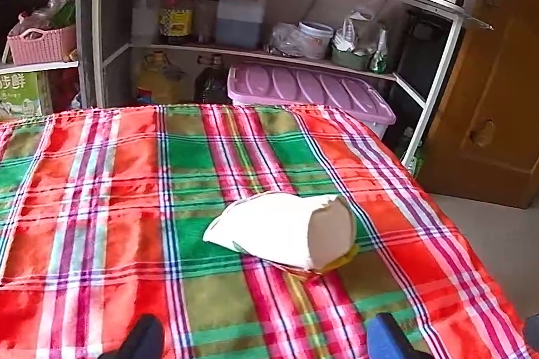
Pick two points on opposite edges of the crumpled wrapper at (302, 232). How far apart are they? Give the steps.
Physical span ~ 10.1 cm
Edge pixels: (206, 228), (356, 235)
Span in the image = sqrt((356 - 206)**2 + (235 - 228)**2) = 150 px
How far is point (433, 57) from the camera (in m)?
0.968
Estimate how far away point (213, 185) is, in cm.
29.3
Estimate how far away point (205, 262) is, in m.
0.231
